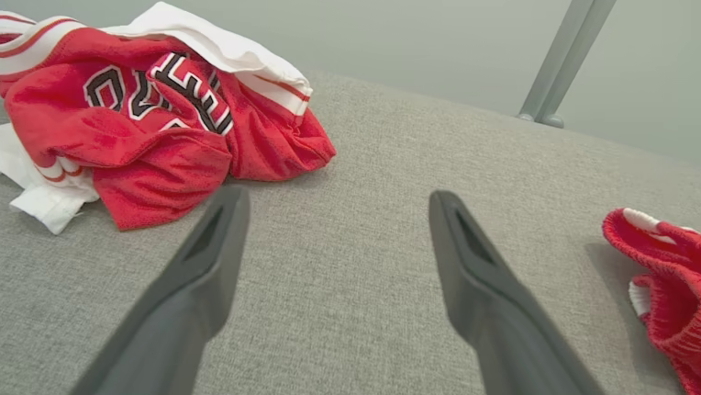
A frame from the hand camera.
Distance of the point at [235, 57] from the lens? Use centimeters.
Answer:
23.5 cm.
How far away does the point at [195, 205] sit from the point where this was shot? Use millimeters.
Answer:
244 mm.
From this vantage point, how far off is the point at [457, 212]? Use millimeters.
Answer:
94 mm.
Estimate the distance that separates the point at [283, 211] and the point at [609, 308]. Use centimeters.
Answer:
18.6 cm.
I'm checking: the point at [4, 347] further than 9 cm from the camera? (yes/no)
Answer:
Yes.
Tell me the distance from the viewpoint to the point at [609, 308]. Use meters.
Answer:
0.251 m.
